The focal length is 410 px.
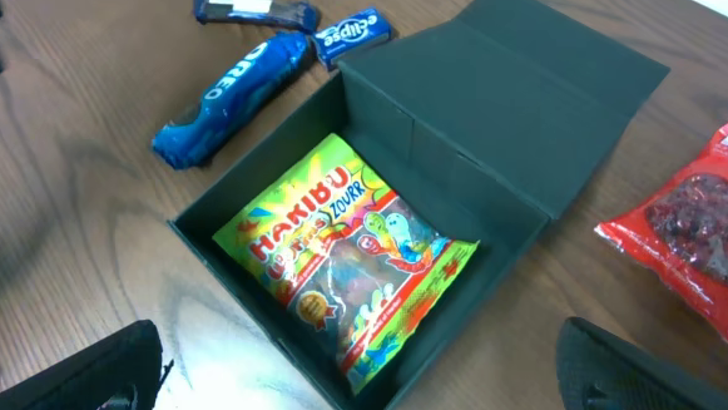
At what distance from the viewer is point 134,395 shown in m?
0.086

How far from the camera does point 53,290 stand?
0.361 meters

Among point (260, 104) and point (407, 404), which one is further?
point (260, 104)

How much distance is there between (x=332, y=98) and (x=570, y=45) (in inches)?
10.05

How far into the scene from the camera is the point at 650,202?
0.325m

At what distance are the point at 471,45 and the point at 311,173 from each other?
20.6cm

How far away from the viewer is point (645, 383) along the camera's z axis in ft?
0.219

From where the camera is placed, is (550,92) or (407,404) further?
(550,92)

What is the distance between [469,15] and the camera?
438mm

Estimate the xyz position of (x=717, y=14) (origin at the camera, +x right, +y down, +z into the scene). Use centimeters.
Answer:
(35.5, -19.2, 41.6)

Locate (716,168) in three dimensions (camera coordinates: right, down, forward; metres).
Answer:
(0.279, -0.029, 0.327)

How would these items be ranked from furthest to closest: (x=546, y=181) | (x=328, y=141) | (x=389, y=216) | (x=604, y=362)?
(x=328, y=141), (x=389, y=216), (x=546, y=181), (x=604, y=362)

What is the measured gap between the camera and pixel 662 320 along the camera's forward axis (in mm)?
314

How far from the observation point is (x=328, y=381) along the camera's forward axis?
0.278 metres

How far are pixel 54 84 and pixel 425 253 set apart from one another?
45.8 cm

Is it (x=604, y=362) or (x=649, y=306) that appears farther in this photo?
(x=649, y=306)

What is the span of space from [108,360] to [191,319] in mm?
290

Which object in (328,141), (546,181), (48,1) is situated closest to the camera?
(546,181)

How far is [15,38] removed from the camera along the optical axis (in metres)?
0.483

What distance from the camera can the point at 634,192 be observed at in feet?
1.157

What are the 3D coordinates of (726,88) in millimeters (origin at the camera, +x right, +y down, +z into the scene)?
(336, -108, 384)

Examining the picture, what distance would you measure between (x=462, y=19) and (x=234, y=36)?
25.3 cm

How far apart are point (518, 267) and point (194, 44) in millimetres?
414
